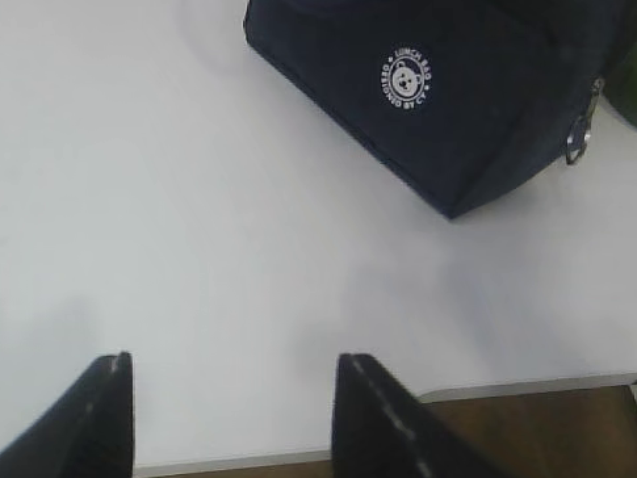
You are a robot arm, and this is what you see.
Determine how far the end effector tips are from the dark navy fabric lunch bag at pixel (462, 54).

Something like 245 mm.

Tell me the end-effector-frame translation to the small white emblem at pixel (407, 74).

It's 90 mm right, 33 mm up and 242 mm forward.

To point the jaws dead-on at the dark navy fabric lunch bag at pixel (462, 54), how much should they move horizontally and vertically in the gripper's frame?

Move 108 mm right and 45 mm up.

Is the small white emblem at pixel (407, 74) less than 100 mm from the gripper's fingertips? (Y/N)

N

